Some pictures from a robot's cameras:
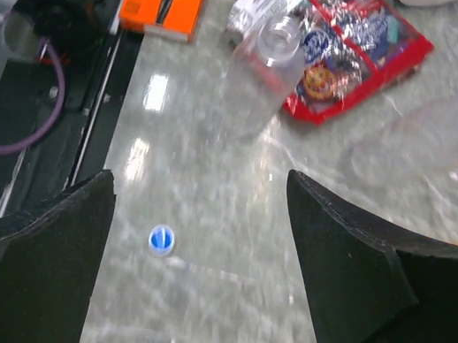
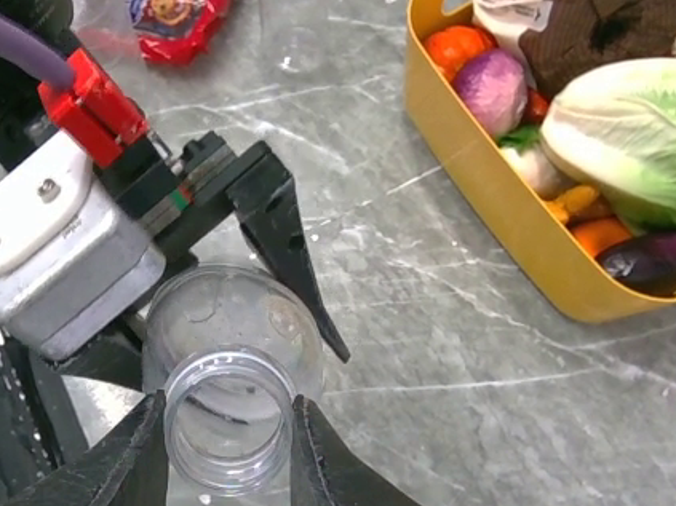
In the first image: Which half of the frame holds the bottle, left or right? right
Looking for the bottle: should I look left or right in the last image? left
